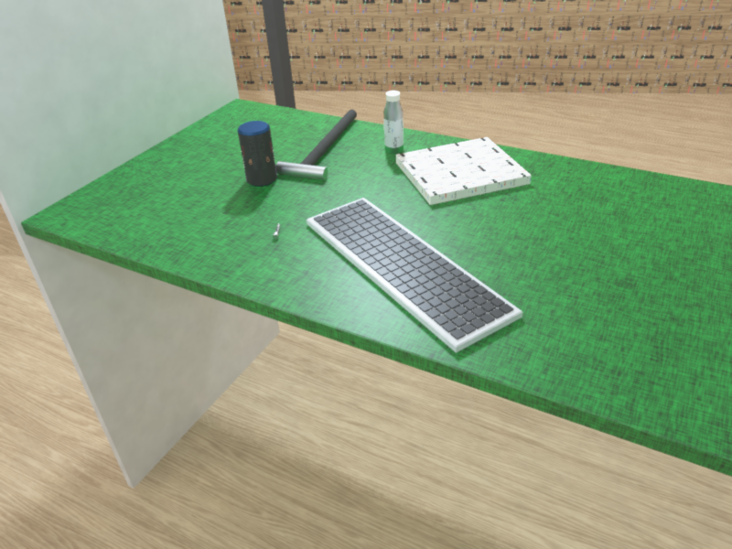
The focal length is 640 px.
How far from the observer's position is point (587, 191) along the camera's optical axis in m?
1.256

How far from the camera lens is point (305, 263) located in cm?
110.6

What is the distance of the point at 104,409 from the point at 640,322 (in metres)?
1.281

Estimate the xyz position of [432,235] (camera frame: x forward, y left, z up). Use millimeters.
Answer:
(1158, -121, 71)

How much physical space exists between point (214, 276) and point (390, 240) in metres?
0.311

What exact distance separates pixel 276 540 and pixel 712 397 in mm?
1179

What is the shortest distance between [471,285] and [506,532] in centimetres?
90.7

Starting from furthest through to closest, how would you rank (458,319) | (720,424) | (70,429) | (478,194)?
(70,429), (478,194), (458,319), (720,424)

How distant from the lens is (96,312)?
149.9 centimetres

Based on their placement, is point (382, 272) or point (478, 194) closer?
point (382, 272)

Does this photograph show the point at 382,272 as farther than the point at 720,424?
Yes

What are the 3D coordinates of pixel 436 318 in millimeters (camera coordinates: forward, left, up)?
(948, -106, -66)

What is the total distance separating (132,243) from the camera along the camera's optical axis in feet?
3.886

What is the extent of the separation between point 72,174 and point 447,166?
790 mm

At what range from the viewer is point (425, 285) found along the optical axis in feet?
3.330

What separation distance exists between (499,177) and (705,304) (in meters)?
0.461

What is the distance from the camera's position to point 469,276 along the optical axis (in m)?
1.027

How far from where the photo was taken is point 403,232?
3.737ft

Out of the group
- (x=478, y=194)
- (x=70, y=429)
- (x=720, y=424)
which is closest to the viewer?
(x=720, y=424)

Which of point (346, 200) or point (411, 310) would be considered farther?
point (346, 200)

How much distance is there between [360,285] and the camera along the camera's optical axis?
1.049 metres

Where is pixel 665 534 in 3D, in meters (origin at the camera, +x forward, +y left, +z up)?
(1.597, -0.752, -0.653)

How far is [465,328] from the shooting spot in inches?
36.57
